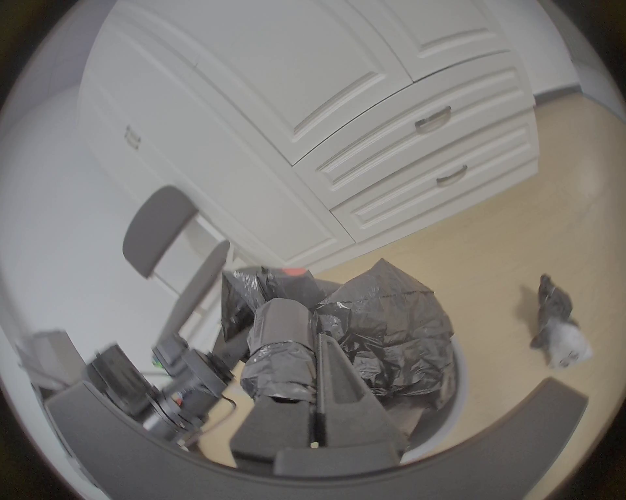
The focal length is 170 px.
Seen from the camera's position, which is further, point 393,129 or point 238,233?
point 238,233

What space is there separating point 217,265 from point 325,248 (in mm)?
436

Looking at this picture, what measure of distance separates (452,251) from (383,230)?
24.4 centimetres

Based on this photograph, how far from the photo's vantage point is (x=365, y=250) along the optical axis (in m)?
0.67

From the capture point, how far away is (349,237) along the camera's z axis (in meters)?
0.63

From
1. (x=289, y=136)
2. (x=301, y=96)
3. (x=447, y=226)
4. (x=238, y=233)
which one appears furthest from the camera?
(x=238, y=233)

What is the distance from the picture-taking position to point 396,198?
488 mm

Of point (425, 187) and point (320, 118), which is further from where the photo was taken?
point (425, 187)

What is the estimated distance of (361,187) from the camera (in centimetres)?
47.8

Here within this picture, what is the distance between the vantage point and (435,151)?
0.36 meters

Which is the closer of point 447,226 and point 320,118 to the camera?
point 320,118

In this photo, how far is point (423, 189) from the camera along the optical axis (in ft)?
1.47

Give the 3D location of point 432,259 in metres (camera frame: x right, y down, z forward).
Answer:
(0.378, 0.029, 0.463)

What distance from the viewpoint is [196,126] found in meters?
0.39

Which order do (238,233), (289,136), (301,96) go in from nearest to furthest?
(301,96), (289,136), (238,233)

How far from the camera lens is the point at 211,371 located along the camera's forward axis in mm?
115

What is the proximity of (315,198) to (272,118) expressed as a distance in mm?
271

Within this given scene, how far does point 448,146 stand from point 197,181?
0.83m

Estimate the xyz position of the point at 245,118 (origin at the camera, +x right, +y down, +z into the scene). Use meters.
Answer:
(-0.188, -0.369, 0.378)

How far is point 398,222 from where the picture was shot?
54.7 centimetres

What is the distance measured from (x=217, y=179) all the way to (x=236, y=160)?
0.12m

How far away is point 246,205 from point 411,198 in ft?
1.87

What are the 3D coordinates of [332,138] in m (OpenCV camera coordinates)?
(0.053, -0.295, 0.392)
